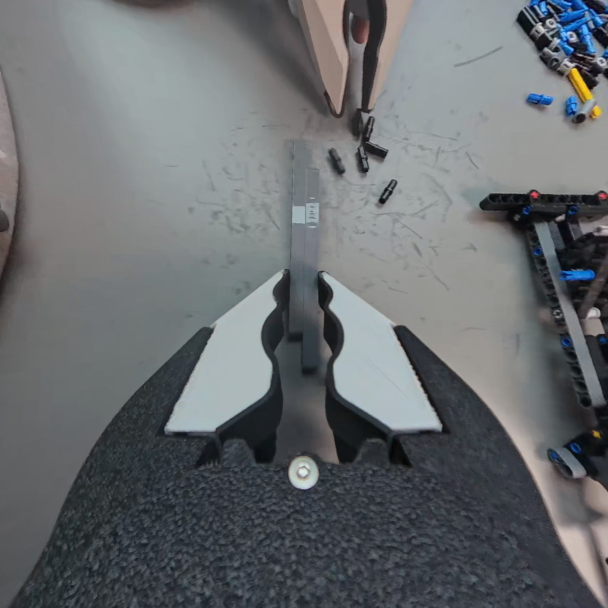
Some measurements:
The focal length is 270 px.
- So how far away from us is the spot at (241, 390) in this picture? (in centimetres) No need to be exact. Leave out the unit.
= 7
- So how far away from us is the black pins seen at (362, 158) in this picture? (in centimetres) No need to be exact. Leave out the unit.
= 17
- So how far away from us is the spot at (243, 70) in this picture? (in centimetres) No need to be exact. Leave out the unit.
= 17
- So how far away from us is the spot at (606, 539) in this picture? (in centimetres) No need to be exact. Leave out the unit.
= 16
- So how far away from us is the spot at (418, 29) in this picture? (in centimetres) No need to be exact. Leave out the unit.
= 19
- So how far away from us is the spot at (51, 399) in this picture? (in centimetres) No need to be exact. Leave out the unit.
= 14
